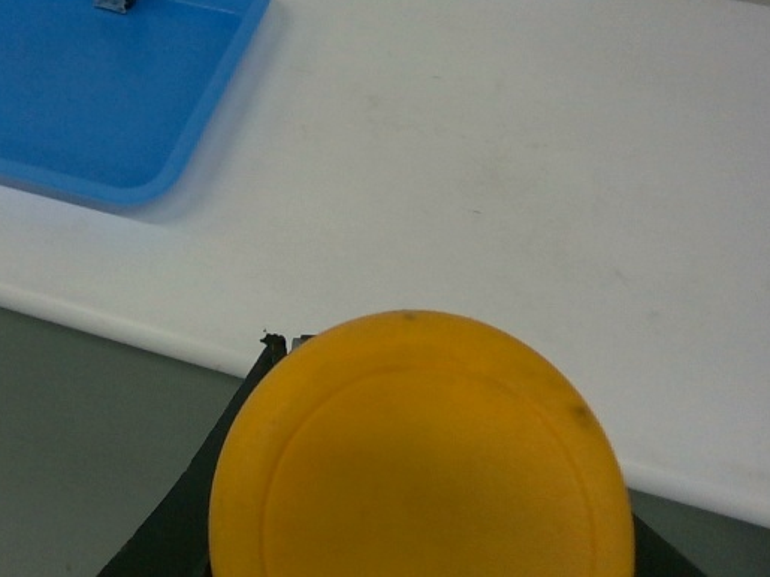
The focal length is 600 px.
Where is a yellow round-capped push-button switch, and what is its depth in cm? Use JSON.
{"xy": [422, 459], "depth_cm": 6.4}
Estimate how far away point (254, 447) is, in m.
0.07
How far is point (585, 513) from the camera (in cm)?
6.2
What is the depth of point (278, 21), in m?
0.53
